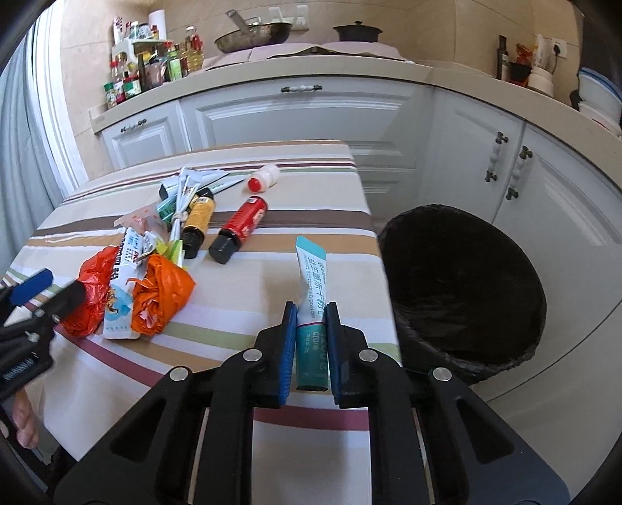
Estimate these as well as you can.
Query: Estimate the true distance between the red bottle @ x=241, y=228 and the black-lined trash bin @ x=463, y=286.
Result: 40.2cm
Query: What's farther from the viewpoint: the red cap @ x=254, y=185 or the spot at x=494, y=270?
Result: The spot at x=494, y=270
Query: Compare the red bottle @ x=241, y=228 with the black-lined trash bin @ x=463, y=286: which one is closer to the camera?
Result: The red bottle
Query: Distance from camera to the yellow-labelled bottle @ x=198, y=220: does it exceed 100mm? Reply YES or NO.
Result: YES
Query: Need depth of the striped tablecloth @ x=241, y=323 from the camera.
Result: 14.8cm
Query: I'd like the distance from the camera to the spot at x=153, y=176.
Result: 35.8cm
